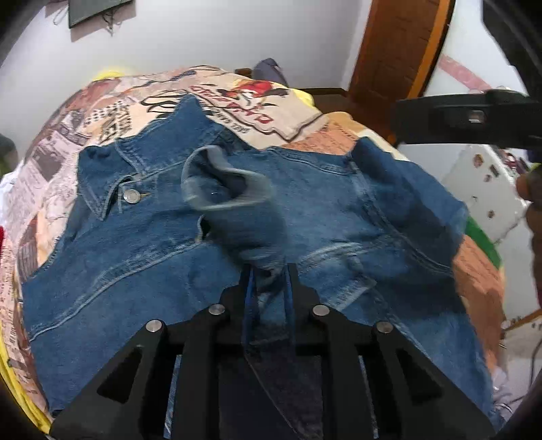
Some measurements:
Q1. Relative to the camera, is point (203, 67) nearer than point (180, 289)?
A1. No

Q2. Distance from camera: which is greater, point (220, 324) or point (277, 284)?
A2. Point (277, 284)

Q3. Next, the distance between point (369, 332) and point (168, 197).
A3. 20.0 cm

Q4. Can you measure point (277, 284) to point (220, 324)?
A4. 9.3 cm

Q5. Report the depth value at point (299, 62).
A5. 141.0 cm

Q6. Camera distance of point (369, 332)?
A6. 6.4 cm

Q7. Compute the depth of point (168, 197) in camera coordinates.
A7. 19.1 cm

